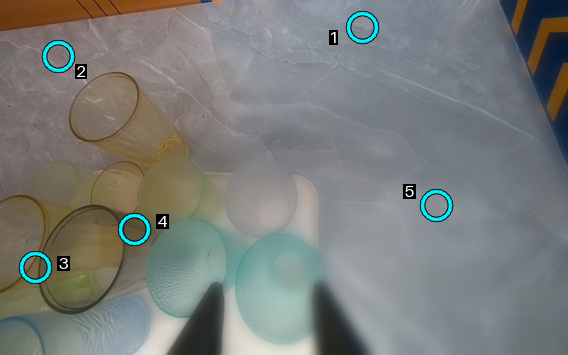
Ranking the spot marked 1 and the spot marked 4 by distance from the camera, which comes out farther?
The spot marked 1

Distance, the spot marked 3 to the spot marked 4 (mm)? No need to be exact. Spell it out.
Eighty-seven millimetres

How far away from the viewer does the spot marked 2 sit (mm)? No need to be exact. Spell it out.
Four hundred fifty-four millimetres

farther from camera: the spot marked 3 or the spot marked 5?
The spot marked 5

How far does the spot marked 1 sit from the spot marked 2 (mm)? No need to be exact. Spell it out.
Six hundred thirty-six millimetres

